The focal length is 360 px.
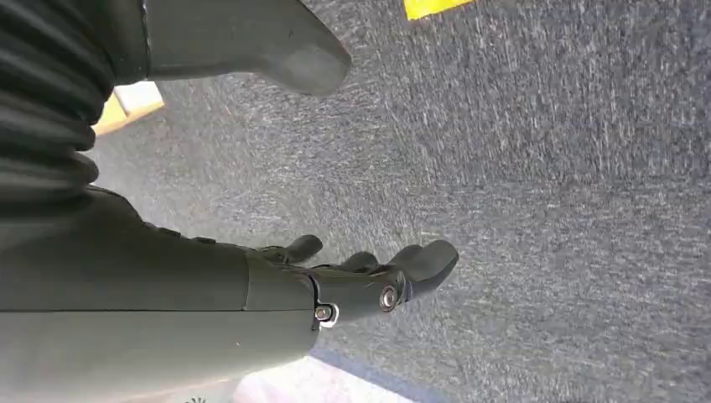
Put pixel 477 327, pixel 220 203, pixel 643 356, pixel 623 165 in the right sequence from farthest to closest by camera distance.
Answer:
pixel 220 203 > pixel 477 327 > pixel 643 356 > pixel 623 165

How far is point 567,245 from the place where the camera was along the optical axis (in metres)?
0.618

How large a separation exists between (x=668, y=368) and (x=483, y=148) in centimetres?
49.3

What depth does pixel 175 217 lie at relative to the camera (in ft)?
5.460

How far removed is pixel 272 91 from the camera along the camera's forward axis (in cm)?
87.3

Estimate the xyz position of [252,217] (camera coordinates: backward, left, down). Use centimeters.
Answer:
(-122.2, 34.8, 4.6)

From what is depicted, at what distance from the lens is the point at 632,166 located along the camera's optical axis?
19.88 inches

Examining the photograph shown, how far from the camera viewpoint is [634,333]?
623 mm

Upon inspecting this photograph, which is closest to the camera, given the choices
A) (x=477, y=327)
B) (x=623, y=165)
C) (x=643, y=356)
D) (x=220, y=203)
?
(x=623, y=165)

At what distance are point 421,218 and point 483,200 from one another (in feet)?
0.500

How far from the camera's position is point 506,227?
672 mm

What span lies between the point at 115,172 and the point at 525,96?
6.665ft

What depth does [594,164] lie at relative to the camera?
0.533 m

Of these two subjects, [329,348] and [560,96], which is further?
[329,348]

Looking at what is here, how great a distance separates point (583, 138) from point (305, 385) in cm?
149.6

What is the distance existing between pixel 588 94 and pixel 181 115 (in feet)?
3.755

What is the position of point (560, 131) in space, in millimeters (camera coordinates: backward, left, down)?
(-538, -305, -109)

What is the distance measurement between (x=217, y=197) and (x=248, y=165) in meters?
0.305

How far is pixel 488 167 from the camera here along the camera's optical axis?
63.6cm

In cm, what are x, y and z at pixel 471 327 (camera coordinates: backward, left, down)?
(-84.7, -27.1, 29.0)

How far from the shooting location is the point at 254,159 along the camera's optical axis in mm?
1057

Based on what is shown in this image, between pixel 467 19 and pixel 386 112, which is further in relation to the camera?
pixel 386 112
